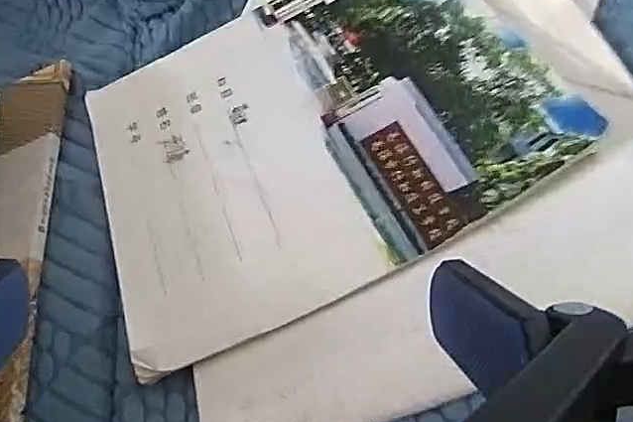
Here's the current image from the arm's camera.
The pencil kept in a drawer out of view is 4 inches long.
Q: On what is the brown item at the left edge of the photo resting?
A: The brown item is resting on the blue quilted fabric.
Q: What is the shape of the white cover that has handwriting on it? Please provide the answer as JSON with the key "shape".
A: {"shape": "rectangular"}
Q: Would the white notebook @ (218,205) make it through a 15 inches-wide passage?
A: yes
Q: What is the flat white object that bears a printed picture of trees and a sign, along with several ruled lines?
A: A notebook
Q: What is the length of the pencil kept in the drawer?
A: The pencil kept in the drawer is 4 inches long.
